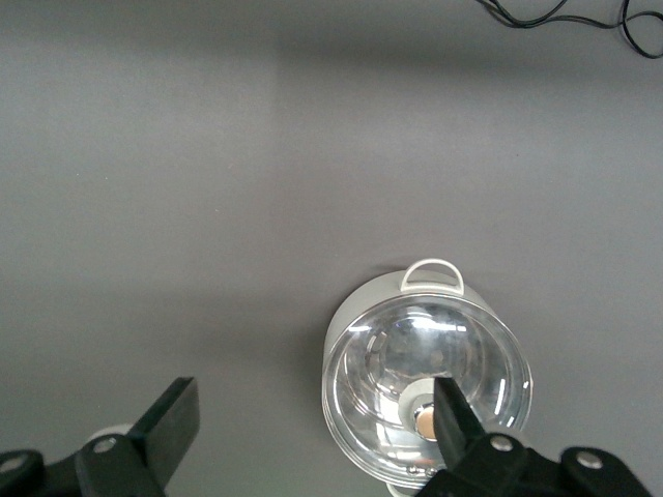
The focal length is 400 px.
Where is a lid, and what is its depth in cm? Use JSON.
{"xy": [418, 337], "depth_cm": 57.2}
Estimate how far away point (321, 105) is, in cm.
54.2
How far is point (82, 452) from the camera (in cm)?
10.4
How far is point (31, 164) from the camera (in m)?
0.566
